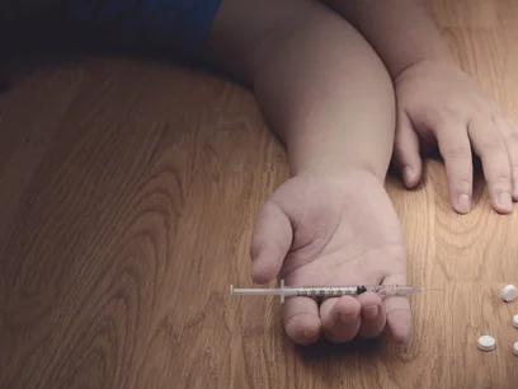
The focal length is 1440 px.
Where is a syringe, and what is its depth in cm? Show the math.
Pixel: (326, 291)
Endpoints: (230, 291), (423, 289)
Span in the image = sqrt((423 - 230)^2 + (291 - 289)^2) = 193 px
Physical span: about 12.5 cm
Depth = focal length * physical span / span in the image = 1440 * 12.5 / 193 = 93.3 cm
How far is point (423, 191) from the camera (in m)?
1.071
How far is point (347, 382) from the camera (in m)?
0.918
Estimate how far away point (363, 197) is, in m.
0.999
